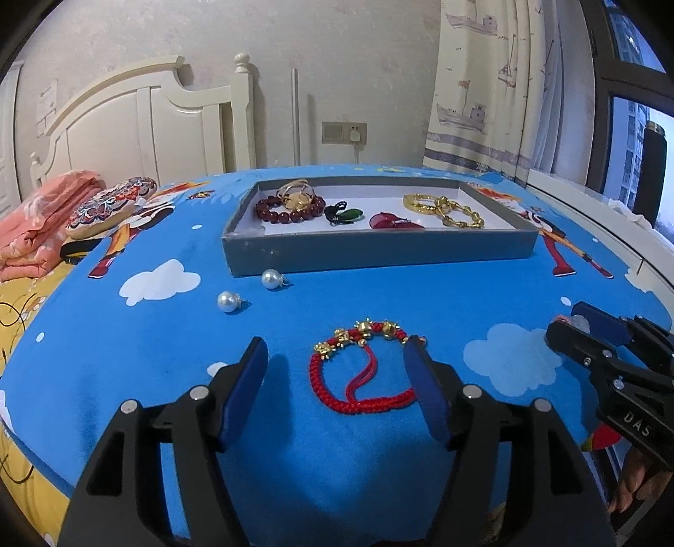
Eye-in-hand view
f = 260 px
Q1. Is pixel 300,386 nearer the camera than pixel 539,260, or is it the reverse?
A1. It looks like pixel 300,386 is nearer.

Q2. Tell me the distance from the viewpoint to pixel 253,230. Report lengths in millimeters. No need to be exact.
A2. Estimated at 244 millimetres.

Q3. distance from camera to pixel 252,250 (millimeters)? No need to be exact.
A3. About 176 millimetres.

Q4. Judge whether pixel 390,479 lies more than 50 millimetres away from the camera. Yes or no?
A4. yes

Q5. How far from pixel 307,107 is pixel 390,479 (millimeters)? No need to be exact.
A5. About 1050 millimetres, straight-line.

